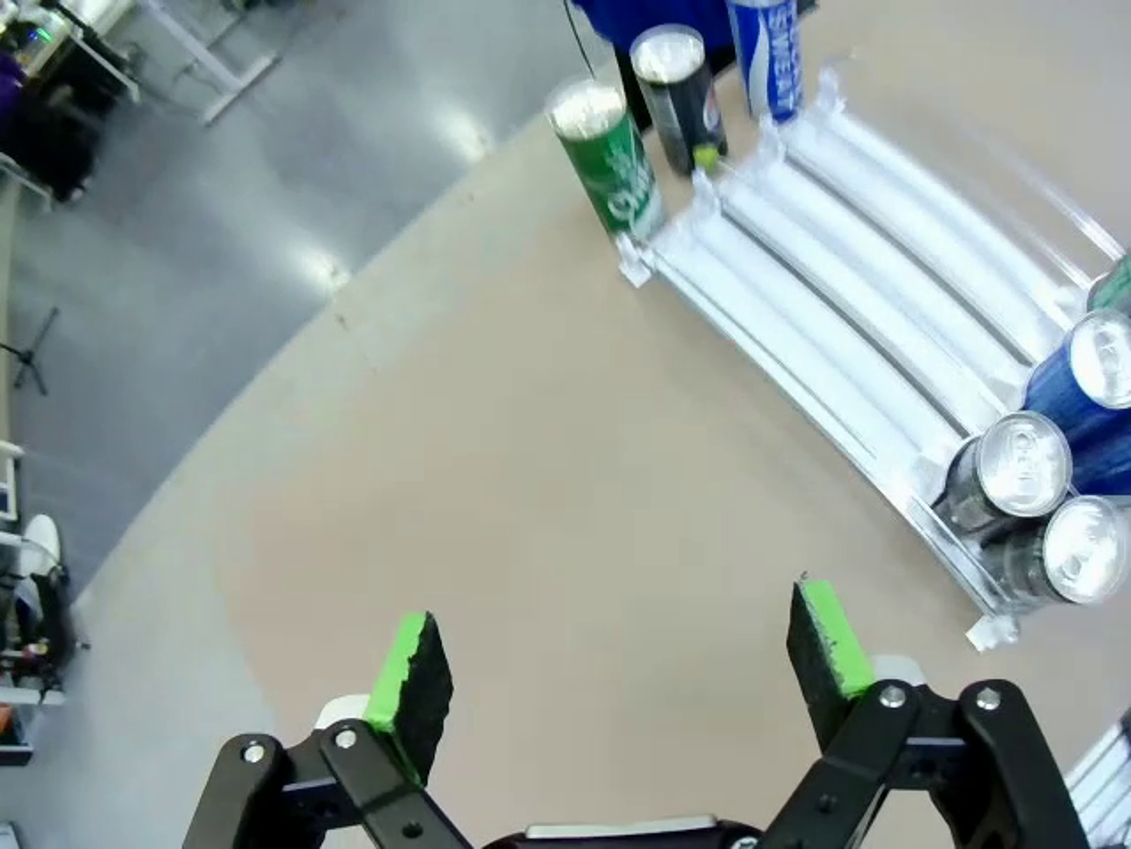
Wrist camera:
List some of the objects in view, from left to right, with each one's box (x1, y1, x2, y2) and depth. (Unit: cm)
- black tripod: [0, 306, 60, 396], 251.5 cm
- green soda can: [546, 78, 664, 239], 37.5 cm
- black soda can: [631, 25, 728, 175], 38.7 cm
- blue soda can: [728, 0, 802, 122], 38.3 cm
- blue soda can: [1023, 310, 1131, 453], 23.3 cm
- blue soda can: [1073, 424, 1131, 495], 25.7 cm

